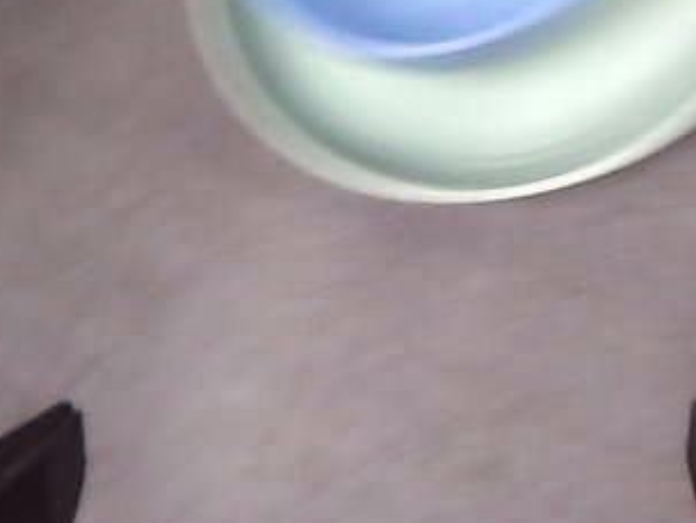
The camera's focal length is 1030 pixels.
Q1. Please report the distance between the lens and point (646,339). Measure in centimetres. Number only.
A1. 30.3

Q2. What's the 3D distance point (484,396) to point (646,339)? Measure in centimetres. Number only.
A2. 5.1

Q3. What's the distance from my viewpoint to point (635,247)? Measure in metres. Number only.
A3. 0.311

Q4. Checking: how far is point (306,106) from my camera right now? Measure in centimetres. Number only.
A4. 35.6

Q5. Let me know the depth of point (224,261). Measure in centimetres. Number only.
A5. 34.8

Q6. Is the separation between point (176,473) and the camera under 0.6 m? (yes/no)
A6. Yes

